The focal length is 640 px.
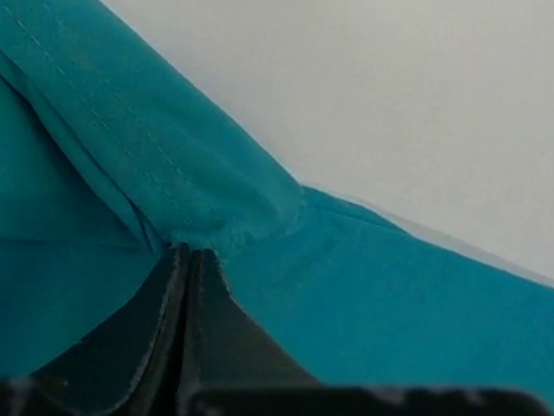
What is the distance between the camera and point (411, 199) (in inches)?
8.74

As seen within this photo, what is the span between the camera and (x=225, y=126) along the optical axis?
0.169 m

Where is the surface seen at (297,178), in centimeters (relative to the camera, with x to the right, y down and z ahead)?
(0.6, -0.9, 19.9)

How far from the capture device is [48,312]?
0.163 metres

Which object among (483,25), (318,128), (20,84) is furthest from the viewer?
(483,25)

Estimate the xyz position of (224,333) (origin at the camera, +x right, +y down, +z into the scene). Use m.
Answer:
(-0.008, 0.018, 0.092)

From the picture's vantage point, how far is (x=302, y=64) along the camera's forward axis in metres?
0.194

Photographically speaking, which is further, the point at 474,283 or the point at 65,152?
the point at 474,283

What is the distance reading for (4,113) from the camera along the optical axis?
0.147m

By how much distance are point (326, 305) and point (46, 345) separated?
0.288ft

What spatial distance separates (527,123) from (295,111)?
0.099 m

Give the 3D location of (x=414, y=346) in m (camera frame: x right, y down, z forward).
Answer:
(0.047, 0.048, 0.229)

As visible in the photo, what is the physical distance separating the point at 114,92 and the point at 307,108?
0.066 meters

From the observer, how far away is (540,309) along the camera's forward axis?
0.260 metres

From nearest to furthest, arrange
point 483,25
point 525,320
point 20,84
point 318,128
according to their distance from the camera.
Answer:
point 20,84 → point 318,128 → point 483,25 → point 525,320

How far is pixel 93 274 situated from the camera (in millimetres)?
168

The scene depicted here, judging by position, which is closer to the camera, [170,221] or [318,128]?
[170,221]

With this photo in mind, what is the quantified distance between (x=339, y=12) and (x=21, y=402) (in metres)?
0.182

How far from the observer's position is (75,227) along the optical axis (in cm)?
16.2

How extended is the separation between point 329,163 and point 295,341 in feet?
0.186

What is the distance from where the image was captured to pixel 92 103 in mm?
151

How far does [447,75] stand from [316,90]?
53 mm

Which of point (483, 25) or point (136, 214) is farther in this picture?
point (483, 25)
